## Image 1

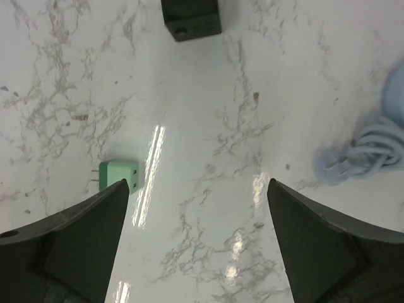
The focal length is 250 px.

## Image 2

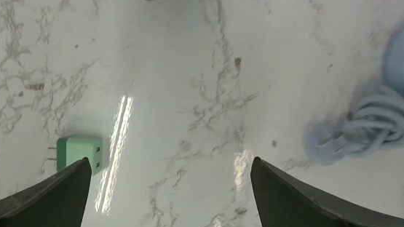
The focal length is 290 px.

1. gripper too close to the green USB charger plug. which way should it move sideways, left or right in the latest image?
right
